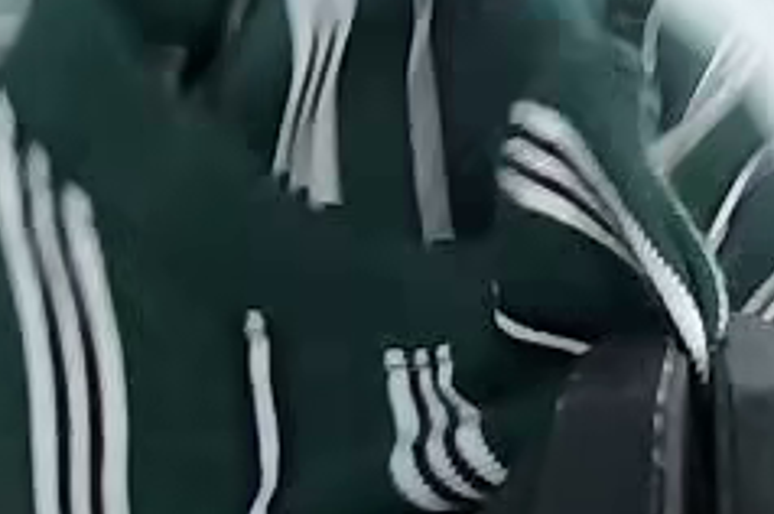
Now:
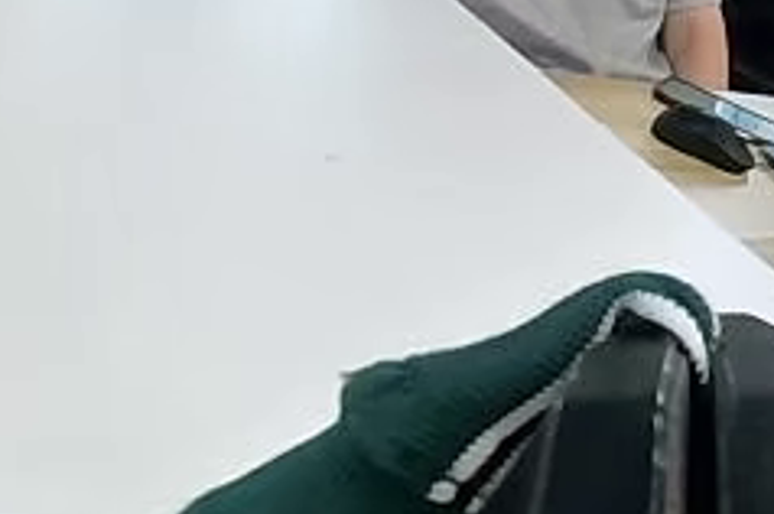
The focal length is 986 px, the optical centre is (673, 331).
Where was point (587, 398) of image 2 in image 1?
on the gripper
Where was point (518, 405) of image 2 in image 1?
on the gripper
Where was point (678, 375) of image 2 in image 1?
on the gripper
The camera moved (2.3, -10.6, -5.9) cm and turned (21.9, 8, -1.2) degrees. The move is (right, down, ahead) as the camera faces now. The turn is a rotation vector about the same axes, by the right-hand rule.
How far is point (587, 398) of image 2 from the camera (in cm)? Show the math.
In image 1: it moves with the camera, so can't triangulate
Estimated depth ≈ 7.5 cm
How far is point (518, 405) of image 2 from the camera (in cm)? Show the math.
In image 1: it moves with the camera, so can't triangulate
Estimated depth ≈ 8.9 cm
